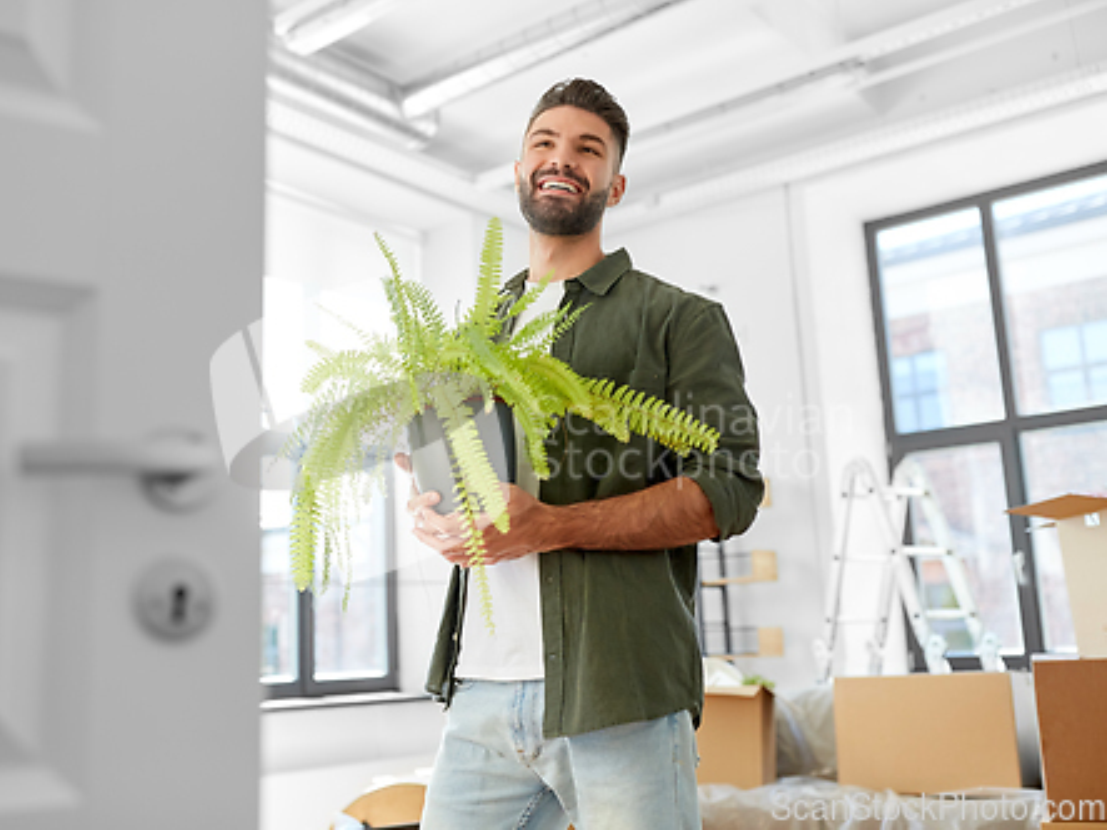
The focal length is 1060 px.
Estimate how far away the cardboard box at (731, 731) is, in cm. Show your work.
Edge pixels: (742, 685), (742, 789)
True span ≈ 30.0 cm
Span in pixels = 789 − 685 = 104 px
Depth = focal length × true span / span in pixels = 1060 × 30.0 / 104 = 305.8 cm
